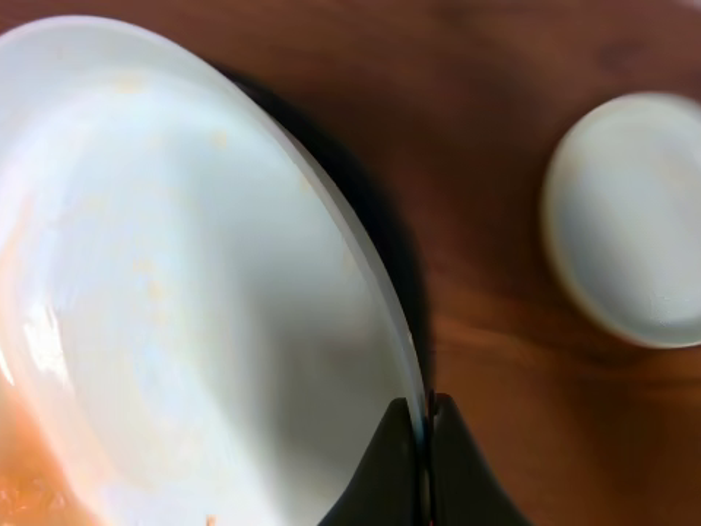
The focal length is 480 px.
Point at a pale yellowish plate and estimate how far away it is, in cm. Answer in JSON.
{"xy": [662, 219], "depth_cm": 36.2}
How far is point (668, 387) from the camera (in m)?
0.348
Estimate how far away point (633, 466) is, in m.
0.331
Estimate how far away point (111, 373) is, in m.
0.122
